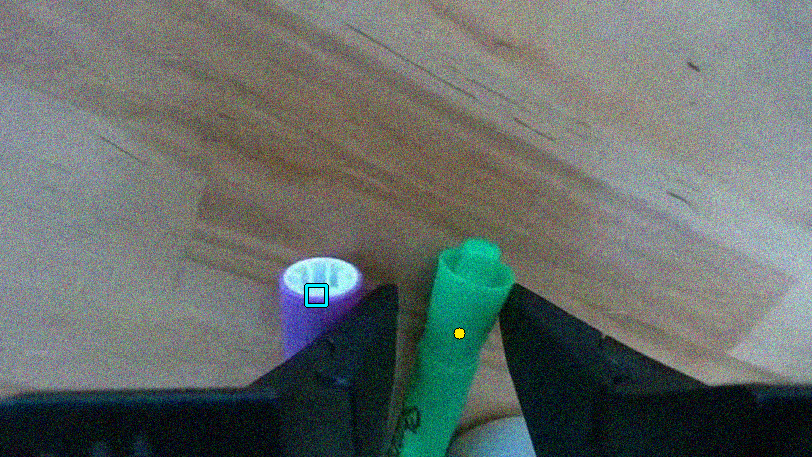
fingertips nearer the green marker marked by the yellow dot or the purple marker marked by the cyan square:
green marker
